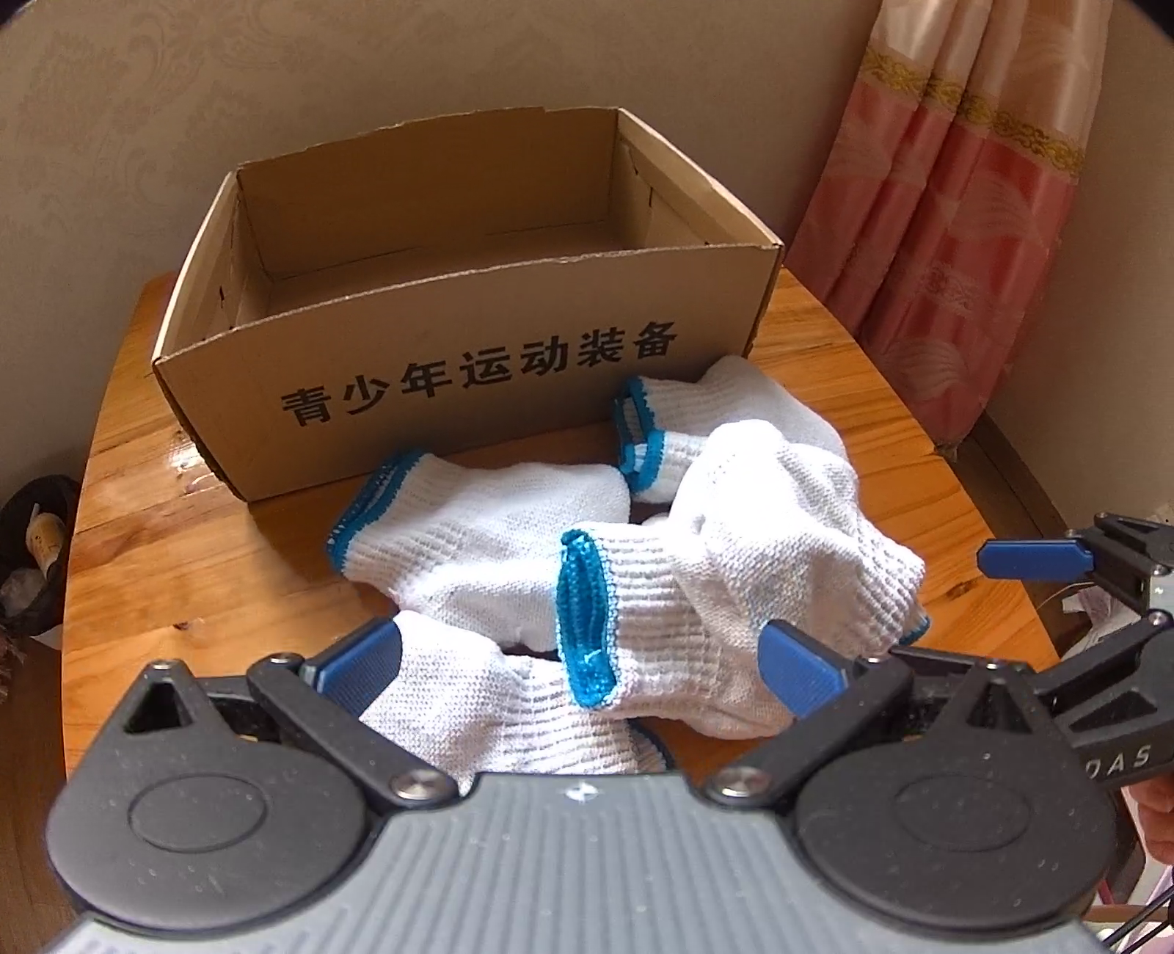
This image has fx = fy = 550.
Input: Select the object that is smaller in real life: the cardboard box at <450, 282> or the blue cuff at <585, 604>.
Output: blue cuff
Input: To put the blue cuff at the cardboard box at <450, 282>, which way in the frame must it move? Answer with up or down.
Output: up
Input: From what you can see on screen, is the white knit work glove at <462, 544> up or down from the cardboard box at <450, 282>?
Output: down
